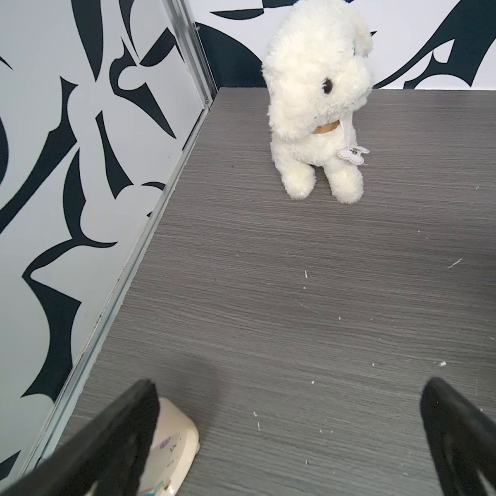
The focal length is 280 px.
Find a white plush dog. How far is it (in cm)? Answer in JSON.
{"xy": [316, 71], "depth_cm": 26.4}
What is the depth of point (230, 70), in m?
0.602
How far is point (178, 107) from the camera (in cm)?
56.4
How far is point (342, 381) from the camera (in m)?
0.298
